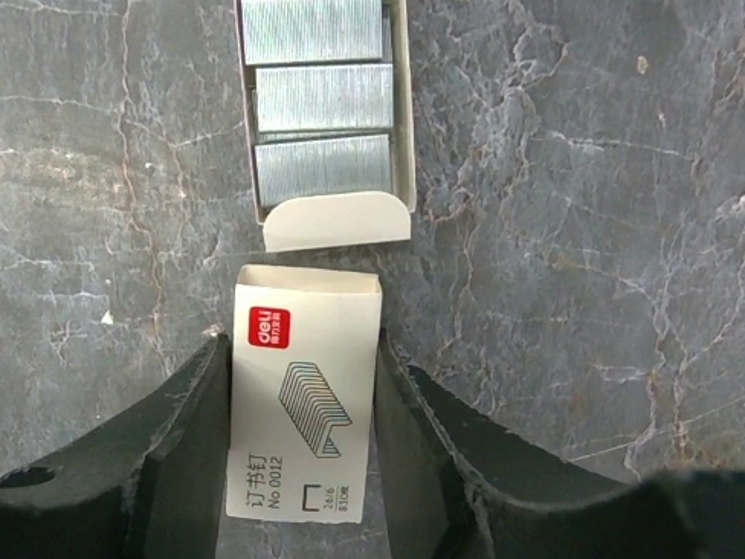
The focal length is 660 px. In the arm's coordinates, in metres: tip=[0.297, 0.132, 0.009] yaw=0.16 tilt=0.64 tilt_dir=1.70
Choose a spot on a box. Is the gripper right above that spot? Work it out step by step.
Box: pixel (304, 355)
Going straight down, the gripper lands at: (301, 348)
Error right in the picture ≈ 0.001 m
Error up in the picture ≈ 0.004 m
Picture right, in the arm's axes = (cos(yaw), sin(yaw)) = (cos(0.16), sin(0.16)) = (0.987, 0.159)
Picture up, in the arm's axes = (-sin(yaw), cos(yaw)) = (-0.159, 0.987)
Move = error right * picture right + error up * picture up = 0.001 * (0.987, 0.159) + 0.004 * (-0.159, 0.987) = (0.000, 0.004) m
Target = tip + move = (0.297, 0.132) + (0.000, 0.004) = (0.297, 0.136) m
Distance to move = sqrt(0.000^2 + 0.004^2) = 0.004 m
Lined up (within 0.02 m)? 0.004 < 0.02, so yes
